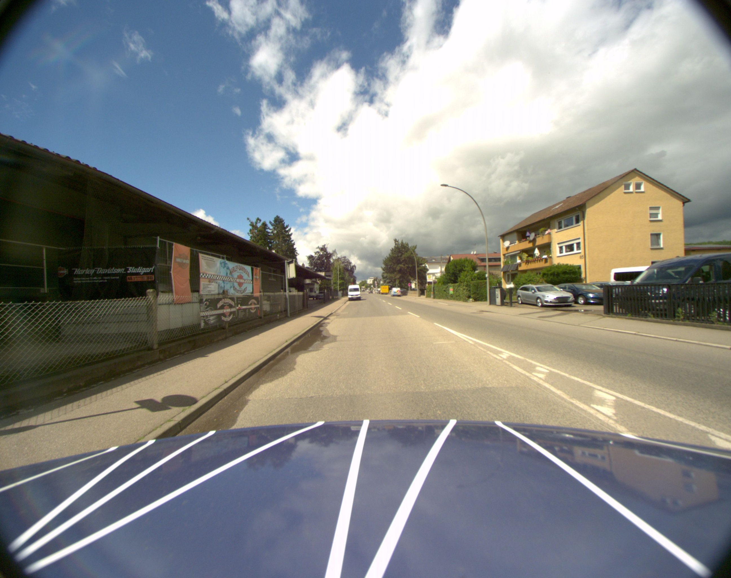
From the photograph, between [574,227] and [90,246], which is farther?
[574,227]

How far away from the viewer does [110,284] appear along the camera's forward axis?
6.67 metres

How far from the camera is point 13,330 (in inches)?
280

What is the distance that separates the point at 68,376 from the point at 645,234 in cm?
3921

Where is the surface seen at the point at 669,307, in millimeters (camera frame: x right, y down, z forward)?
(10380, 538, 8795)

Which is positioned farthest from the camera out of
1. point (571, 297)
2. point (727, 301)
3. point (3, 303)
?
point (571, 297)

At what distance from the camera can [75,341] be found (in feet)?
22.1

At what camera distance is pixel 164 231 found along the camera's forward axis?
41.6 feet

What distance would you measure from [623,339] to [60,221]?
18.5 meters

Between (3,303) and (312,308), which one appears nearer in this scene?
(3,303)

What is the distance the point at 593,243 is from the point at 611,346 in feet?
80.3

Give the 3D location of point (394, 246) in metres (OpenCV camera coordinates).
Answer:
(6.00, -9.85, 56.14)

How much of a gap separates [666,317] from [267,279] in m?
27.5

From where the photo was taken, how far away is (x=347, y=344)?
27.2 ft

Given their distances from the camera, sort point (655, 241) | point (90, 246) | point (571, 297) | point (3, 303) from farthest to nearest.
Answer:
point (655, 241) > point (571, 297) > point (90, 246) > point (3, 303)

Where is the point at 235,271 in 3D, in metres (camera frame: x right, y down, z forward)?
(-5.68, -0.88, 11.04)

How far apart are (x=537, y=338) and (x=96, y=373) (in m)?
10.7

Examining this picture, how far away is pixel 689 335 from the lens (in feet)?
25.2

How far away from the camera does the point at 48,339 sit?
6.54 m

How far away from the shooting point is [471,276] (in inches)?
987

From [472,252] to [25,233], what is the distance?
74.1m

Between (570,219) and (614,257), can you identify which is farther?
(570,219)

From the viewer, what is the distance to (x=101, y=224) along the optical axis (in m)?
9.58
